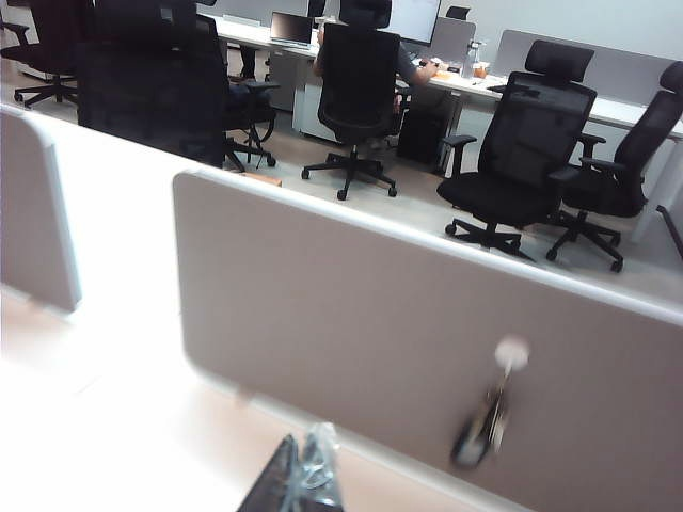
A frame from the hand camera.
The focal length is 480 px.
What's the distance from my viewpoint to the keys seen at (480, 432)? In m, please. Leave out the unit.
0.542
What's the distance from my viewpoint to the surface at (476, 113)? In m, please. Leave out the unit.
3.622
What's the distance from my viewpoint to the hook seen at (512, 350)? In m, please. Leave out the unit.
0.485
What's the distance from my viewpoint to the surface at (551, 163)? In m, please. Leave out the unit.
2.669
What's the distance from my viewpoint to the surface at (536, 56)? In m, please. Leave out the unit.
2.671
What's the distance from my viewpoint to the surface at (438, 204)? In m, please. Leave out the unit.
3.404
